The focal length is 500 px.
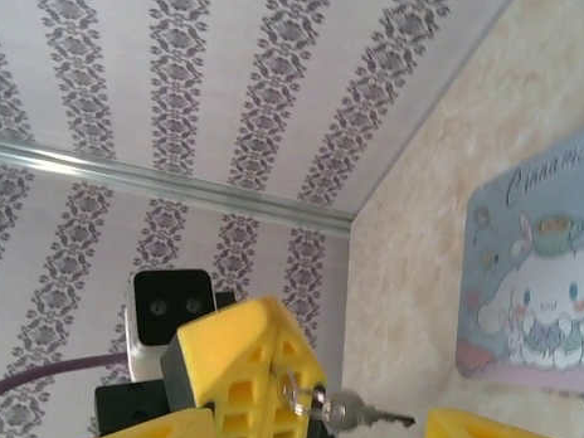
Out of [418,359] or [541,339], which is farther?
[418,359]

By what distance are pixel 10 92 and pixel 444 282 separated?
0.701 meters

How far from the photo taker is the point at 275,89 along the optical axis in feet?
2.342

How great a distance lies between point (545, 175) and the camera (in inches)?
10.42

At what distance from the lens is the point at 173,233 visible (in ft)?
2.975

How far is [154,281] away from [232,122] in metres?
0.563

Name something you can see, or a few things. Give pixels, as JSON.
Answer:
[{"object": "key", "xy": [358, 414]}]

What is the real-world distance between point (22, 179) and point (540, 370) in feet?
2.937

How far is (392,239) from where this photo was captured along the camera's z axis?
0.695 m

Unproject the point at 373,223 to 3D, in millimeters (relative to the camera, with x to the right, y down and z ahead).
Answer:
(132, 8, 796)

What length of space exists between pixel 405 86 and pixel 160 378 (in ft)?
1.805

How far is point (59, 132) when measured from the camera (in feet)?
2.812

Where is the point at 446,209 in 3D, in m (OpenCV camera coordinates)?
(0.172, -0.010, 0.546)

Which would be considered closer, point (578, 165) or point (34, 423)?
point (578, 165)

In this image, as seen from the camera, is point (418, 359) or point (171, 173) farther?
point (171, 173)

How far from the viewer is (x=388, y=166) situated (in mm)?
831

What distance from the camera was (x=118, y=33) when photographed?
660mm

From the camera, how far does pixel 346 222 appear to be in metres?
0.965
